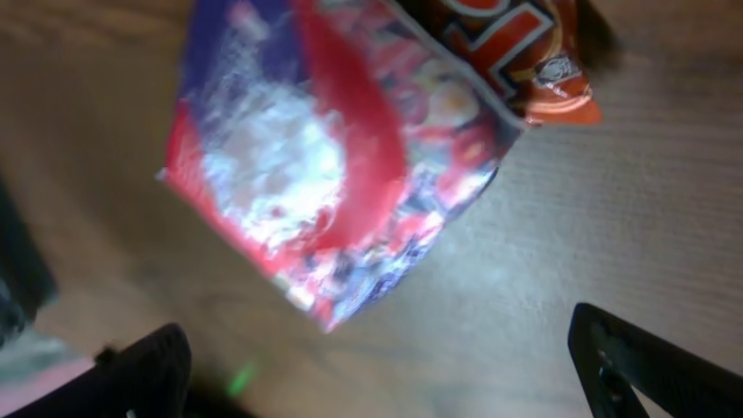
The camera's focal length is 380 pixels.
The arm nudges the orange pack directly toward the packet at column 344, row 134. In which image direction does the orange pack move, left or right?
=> left
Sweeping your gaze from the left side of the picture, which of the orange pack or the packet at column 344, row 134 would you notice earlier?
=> the packet
